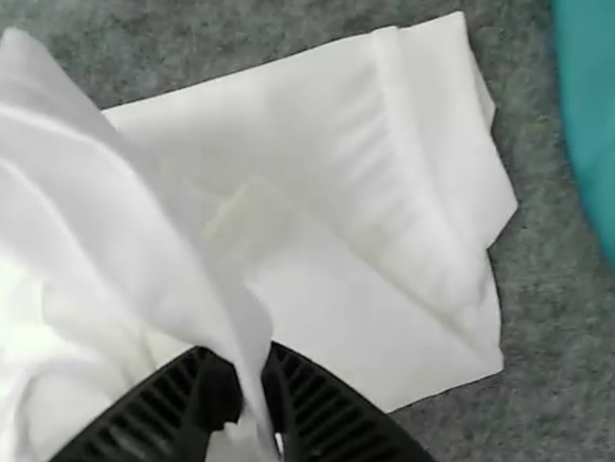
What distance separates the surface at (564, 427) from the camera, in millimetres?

221 millimetres, roughly.

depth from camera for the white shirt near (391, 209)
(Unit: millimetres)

Depth: 191 millimetres.

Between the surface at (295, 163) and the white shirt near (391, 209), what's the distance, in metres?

approx 0.034 metres

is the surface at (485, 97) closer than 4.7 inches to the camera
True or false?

false

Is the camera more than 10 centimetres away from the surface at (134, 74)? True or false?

true

